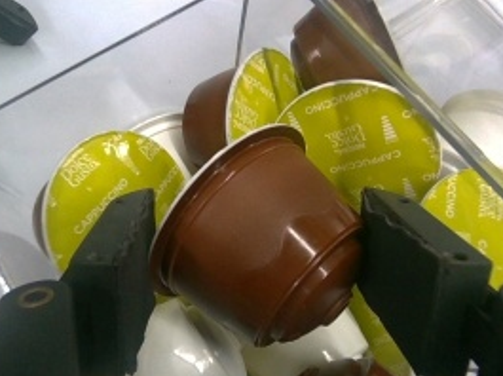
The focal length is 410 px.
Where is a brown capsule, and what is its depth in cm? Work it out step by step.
Location: (257, 244)
Endpoints: (188, 186), (354, 282)
Apparent size = sqrt((354 - 188)^2 + (282 - 186)^2) = 192 px
Physical size ≈ 4.1 cm
Distance = focal length * physical size / apparent size = 410 * 4.1 / 192 = 8.8 cm
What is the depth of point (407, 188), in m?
0.130
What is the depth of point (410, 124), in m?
0.120
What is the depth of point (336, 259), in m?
0.083
